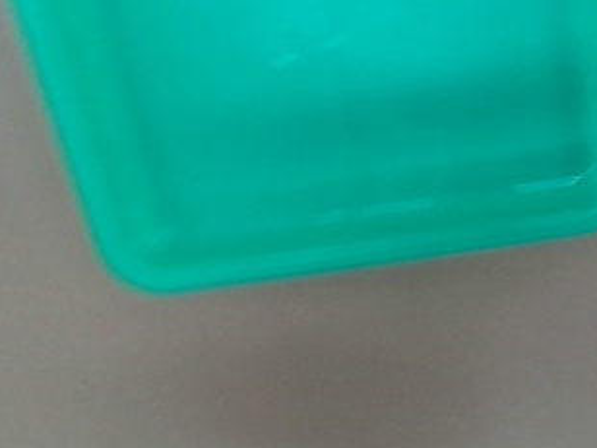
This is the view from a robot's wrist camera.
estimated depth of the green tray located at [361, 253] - 46.0 cm.
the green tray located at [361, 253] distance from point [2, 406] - 29.9 cm.
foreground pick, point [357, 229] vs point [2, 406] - Point [357, 229].
